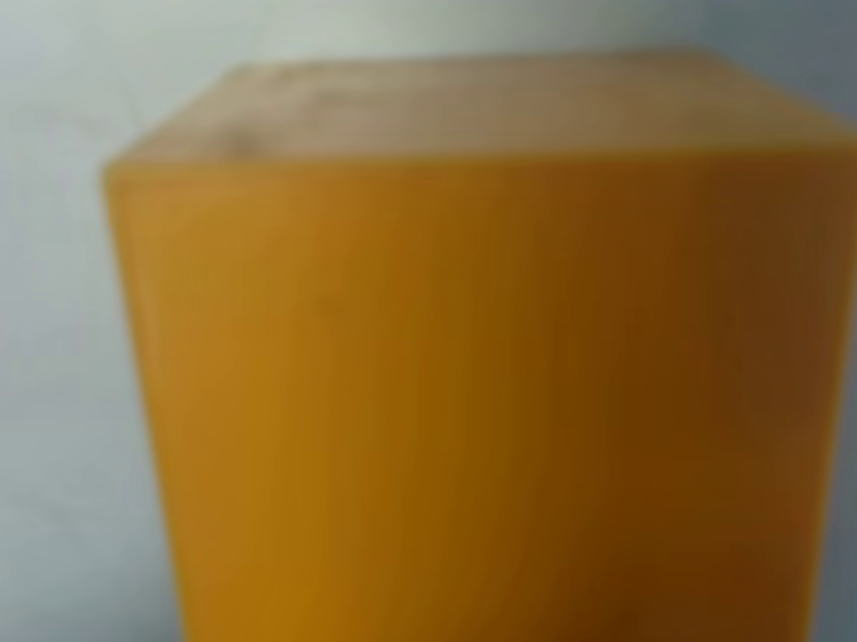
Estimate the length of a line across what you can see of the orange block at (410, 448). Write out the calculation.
True size ≈ 4.6 cm
Endpoints: (154, 448), (831, 448)
Size in the image = 831 - 154 = 677 px
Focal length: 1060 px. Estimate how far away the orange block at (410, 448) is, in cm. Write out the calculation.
Depth = focal length * true size / size in the image = 1060 * 4.6 / 677 = 7.2 cm
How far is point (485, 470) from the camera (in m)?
0.073
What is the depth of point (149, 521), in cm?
11.6
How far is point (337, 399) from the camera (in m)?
0.071
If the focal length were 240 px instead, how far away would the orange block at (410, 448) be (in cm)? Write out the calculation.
Depth = focal length * true size / size in the image = 240 * 4.6 / 677 = 1.6 cm
